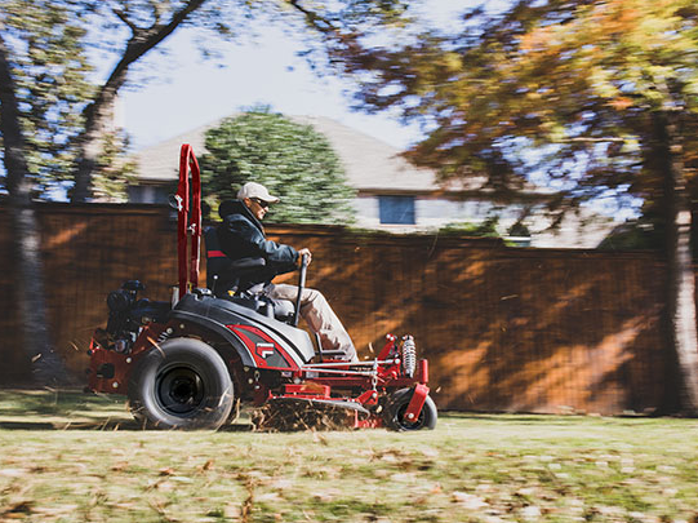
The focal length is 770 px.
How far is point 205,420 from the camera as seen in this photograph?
18.3 feet

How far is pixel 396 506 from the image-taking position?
11.9ft

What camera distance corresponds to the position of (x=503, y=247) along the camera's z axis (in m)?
10.1

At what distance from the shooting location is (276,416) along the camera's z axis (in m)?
6.07

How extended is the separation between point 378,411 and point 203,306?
1.63 m

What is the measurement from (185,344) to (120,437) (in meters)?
0.84

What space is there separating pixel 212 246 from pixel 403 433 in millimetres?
2083

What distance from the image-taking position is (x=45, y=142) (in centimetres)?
1310

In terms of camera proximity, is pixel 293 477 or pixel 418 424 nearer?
pixel 293 477

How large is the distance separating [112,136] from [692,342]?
33.2 ft

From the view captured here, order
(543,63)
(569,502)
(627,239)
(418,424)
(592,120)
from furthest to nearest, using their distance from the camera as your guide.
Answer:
(627,239) → (592,120) → (543,63) → (418,424) → (569,502)

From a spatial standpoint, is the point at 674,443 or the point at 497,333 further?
the point at 497,333

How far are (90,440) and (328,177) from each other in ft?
33.0

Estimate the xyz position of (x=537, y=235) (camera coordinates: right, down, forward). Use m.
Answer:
(2.65, -0.36, 10.88)

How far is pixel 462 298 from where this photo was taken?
9905mm

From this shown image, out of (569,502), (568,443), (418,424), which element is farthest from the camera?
(418,424)

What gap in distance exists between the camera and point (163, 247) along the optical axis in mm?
9408

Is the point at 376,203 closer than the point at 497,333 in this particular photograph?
No

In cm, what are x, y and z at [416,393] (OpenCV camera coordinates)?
(52, 102, 599)

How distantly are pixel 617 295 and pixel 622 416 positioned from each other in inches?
61.4

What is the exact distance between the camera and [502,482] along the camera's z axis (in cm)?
404

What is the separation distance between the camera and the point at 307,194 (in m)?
13.8

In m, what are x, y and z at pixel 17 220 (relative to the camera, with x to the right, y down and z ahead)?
(-3.90, -0.49, 9.10)
